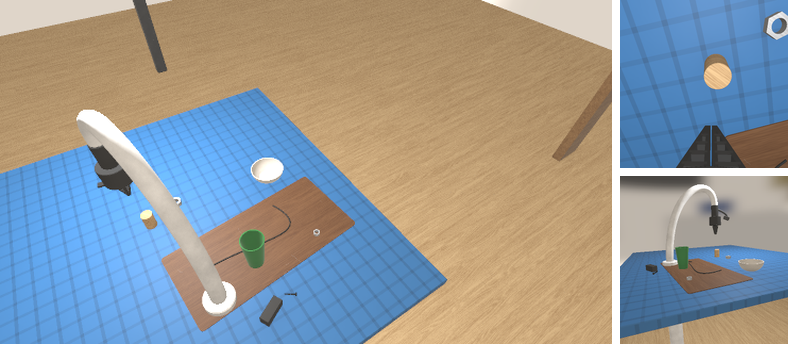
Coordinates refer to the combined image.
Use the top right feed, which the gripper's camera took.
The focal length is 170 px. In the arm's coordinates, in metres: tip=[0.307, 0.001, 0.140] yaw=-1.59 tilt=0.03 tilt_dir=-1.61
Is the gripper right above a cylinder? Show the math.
Cylinder: pixel (717, 72)
Where the gripper would land: (709, 80)
Offset right in the image ≈ 0.011 m
Offset up in the image ≈ 0.010 m
Image right, in the arm's axes = (cos(yaw), sin(yaw)) = (cos(-1.59), sin(-1.59)) = (-0.019, -1.000)
Image up, in the arm's axes = (-sin(yaw), cos(yaw)) = (1.000, -0.019)
Move = offset right * image right + offset up * image up = 0.011 * (-0.019, -1.000) + 0.010 * (1.000, -0.019) = (0.010, -0.011) m
Target = tip + move = (0.307, 0.001) + (0.010, -0.011) = (0.317, -0.010) m
Distance to move = sqrt(0.010^2 + (-0.011)^2) = 0.015 m
Lined up (within 0.02 m)? 0.015 < 0.02, so yes
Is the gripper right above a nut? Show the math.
Nut: pixel (784, 28)
Where the gripper would land: (709, 80)
Offset right in the image ≈ 0.107 m
Offset up in the image ≈ 0.060 m
Image right, in the arm's axes = (cos(yaw), sin(yaw)) = (cos(-1.59), sin(-1.59)) = (-0.019, -1.000)
Image up, in the arm's axes = (-sin(yaw), cos(yaw)) = (1.000, -0.019)
Move = offset right * image right + offset up * image up = 0.107 * (-0.019, -1.000) + 0.060 * (1.000, -0.019) = (0.058, -0.108) m
Target = tip + move = (0.307, 0.001) + (0.058, -0.108) = (0.365, -0.107) m
Distance to move = sqrt(0.058^2 + (-0.108)^2) = 0.123 m
Lined up (within 0.02 m)? 0.123 >= 0.02, so no
